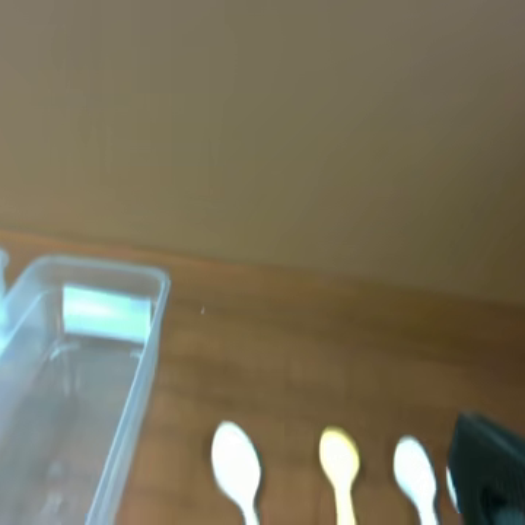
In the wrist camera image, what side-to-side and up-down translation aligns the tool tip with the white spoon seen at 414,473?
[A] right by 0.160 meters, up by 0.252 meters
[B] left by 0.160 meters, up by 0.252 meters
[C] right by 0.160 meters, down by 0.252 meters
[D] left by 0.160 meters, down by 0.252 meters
[C] right by 0.160 meters, down by 0.252 meters

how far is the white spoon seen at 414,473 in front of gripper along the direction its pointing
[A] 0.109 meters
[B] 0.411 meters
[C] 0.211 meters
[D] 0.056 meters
[C] 0.211 meters

